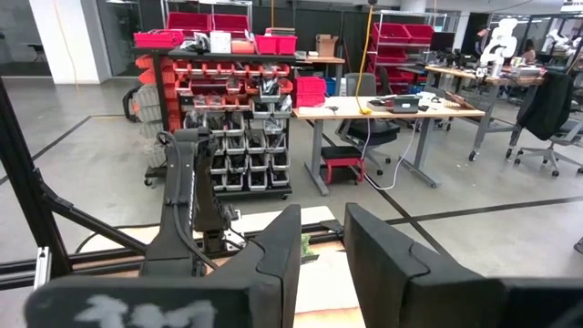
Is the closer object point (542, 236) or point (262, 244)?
point (262, 244)

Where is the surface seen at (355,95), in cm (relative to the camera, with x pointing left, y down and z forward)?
(-65.9, -73.6, 307.2)

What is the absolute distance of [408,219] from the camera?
2.469 meters

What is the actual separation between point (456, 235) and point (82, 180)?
3.401 meters

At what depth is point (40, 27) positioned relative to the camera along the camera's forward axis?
4.887 meters

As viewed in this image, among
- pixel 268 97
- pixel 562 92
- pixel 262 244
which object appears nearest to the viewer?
pixel 262 244

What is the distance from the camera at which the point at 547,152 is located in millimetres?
3439

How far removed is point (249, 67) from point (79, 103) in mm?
4533

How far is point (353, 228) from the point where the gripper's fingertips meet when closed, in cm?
2.1

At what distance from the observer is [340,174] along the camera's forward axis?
303.3 cm

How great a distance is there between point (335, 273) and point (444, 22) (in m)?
5.942

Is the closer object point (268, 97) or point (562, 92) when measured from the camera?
point (268, 97)

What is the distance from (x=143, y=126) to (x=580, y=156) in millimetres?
5096

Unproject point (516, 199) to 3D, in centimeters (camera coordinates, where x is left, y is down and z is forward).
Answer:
(-215.0, 33.1, 279.8)

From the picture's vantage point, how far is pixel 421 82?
187.51 inches

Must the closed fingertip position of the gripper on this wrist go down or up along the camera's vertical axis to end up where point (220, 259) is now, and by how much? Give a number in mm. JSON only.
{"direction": "down", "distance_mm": 234}

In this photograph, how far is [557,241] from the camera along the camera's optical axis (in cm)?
226.5

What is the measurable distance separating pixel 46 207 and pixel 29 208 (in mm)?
27

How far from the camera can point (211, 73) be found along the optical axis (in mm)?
2134

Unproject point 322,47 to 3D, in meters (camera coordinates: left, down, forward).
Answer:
(-0.520, -2.030, 5.053)

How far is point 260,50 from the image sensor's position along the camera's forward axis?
2148 mm

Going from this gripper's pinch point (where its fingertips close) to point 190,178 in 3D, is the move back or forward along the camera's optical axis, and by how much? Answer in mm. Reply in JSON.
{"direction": "forward", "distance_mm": 346}

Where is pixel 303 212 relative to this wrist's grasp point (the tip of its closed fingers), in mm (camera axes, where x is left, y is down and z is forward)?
(-27, 141, 889)

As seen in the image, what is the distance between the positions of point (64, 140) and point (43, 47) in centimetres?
261.7

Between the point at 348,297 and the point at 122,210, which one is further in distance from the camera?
the point at 122,210

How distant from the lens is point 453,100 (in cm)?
298.7

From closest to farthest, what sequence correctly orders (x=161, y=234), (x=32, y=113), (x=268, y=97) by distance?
(x=161, y=234) < (x=268, y=97) < (x=32, y=113)
